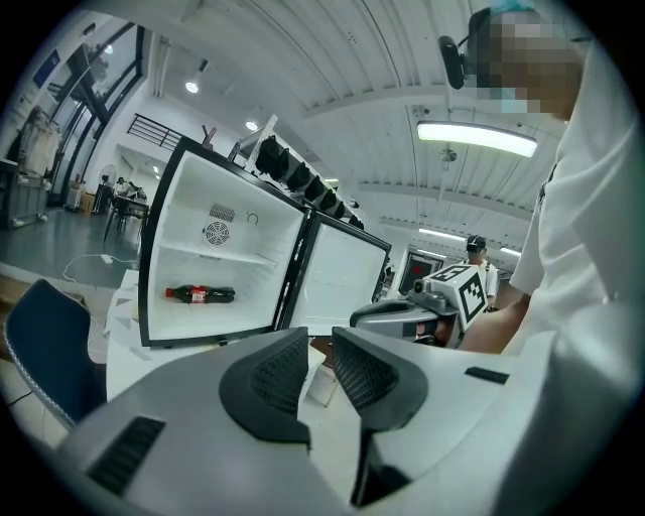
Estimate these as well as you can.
Could you estimate how far the spot at pixel (x=231, y=249) is from the camera, in feet? Just the number. Answer: 1.7
How much farther off is the spot at pixel (x=291, y=131) than the spot at pixel (x=213, y=289), in feet? Just the number. Answer: 4.9
In the actual world, the spot at pixel (x=309, y=183) is how far from the spot at pixel (x=364, y=325), in feet? Just the number. Answer: 4.7
Going by depth from the camera, is the spot at pixel (x=348, y=127) the nearer one relative to the spot at pixel (x=415, y=268)? (yes/no) Answer: Yes.
State how much farther from the camera the spot at pixel (x=309, y=183) is than the spot at pixel (x=364, y=325). (in feet) Just the number. Answer: 3.9
How far from the spot at pixel (x=415, y=268) is the spot at pixel (x=213, y=289), in feet? Just the number. Answer: 22.2
Calculate the distance from the spot at pixel (x=291, y=131) to the spot at pixel (x=231, y=249). (in feet) Just the number. Answer: 7.9
